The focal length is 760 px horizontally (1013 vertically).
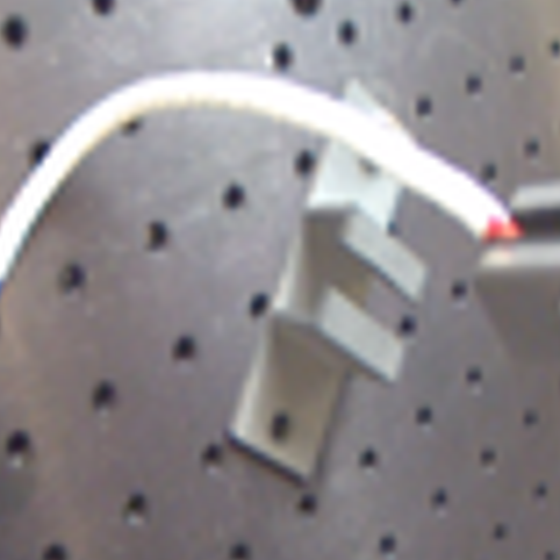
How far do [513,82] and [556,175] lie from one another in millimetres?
37

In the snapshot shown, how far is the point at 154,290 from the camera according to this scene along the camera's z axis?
0.668ft

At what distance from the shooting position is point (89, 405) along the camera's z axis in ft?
0.642

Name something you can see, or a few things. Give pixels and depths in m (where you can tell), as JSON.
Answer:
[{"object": "cable", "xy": [125, 104]}, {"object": "fixture", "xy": [341, 333], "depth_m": 0.200}]

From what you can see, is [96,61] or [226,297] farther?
[226,297]

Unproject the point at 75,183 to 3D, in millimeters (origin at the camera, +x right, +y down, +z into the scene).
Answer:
(-53, -19, 191)

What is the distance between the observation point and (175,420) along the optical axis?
0.682 ft

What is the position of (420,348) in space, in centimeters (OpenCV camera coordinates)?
(4.7, 1.7, 25.2)

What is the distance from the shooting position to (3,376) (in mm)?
183

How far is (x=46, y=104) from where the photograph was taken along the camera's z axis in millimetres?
186

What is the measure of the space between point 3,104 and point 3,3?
0.019 meters

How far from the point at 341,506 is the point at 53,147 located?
0.400 feet

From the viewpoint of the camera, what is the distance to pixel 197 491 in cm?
21.2

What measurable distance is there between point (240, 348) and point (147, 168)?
4.7cm

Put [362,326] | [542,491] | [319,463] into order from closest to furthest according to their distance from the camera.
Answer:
1. [362,326]
2. [319,463]
3. [542,491]

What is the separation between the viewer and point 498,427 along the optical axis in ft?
0.897

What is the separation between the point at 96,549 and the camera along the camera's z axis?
19.7 cm
